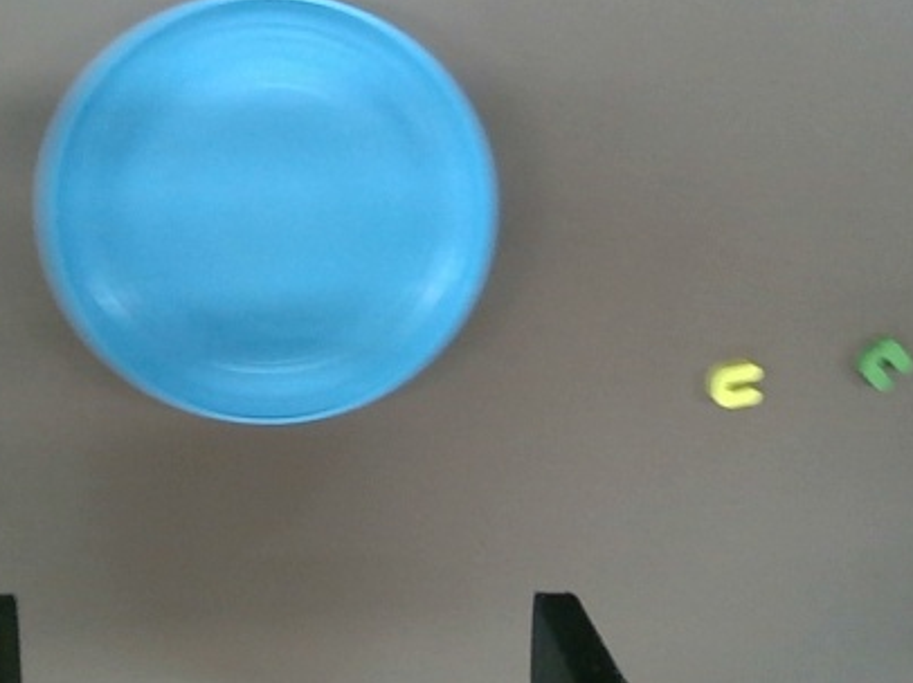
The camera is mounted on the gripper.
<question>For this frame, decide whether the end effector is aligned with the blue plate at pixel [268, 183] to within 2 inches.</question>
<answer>no</answer>
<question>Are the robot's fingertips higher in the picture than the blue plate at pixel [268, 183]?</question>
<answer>no</answer>
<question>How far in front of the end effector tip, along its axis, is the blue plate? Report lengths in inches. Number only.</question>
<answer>9.3</answer>
